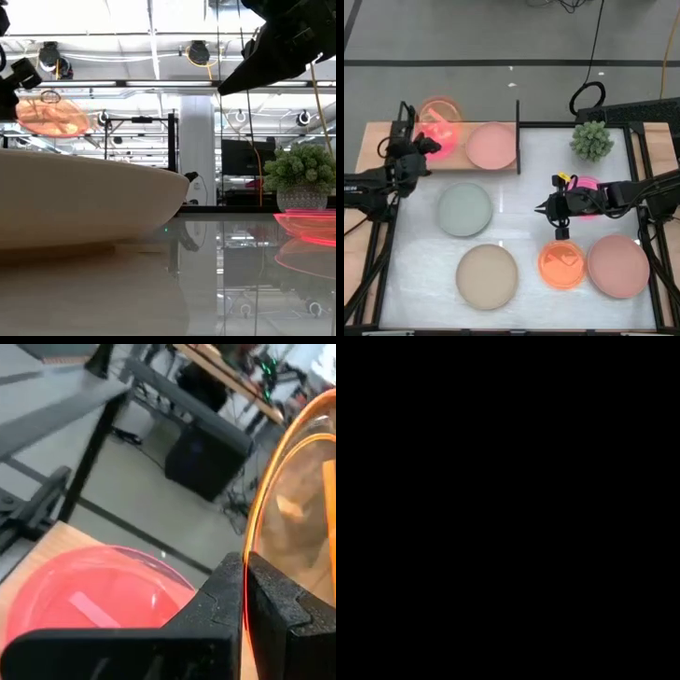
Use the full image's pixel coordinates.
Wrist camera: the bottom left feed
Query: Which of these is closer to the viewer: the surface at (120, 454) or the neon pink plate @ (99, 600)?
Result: The neon pink plate @ (99, 600)
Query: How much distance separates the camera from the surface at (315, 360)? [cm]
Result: 319.2cm
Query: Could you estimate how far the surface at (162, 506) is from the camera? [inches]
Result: 84.8in
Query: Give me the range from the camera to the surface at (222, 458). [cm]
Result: 231.6cm
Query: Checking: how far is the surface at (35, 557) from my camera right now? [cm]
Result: 25.2cm
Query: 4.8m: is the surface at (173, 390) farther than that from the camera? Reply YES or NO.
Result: NO
